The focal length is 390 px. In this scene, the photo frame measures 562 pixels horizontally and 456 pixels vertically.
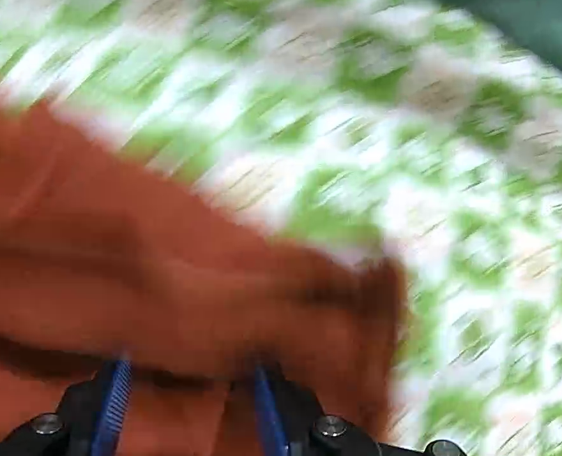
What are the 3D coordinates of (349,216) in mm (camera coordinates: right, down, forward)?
(32, -6, 183)

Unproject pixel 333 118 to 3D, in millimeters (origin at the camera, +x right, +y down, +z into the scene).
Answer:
(30, -60, 211)

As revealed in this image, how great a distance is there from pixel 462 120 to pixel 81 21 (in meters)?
0.238

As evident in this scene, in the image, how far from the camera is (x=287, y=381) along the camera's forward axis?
0.327 feet

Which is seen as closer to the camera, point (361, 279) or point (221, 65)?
point (361, 279)

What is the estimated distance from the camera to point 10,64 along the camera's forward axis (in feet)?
0.556

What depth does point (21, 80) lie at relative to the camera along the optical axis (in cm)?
16.8

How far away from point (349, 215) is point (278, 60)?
0.329 ft

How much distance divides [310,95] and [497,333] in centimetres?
16.1

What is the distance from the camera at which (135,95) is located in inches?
7.27

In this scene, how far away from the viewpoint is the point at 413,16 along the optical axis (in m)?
0.200

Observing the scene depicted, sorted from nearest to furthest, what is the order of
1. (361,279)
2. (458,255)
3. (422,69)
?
(361,279)
(458,255)
(422,69)

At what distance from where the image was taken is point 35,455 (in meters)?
0.056

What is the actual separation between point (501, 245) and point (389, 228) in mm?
75

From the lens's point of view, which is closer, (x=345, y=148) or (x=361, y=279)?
(x=361, y=279)

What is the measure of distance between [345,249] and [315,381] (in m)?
0.061

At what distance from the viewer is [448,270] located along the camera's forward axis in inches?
7.16

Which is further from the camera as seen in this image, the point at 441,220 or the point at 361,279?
the point at 441,220

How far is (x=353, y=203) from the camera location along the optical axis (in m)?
0.187

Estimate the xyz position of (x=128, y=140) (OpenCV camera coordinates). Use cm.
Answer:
(-7.2, -4.3, 17.7)

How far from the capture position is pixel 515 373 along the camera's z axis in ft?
0.546

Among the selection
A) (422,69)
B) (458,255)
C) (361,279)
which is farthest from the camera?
(422,69)

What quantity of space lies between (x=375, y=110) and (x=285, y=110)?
57 millimetres
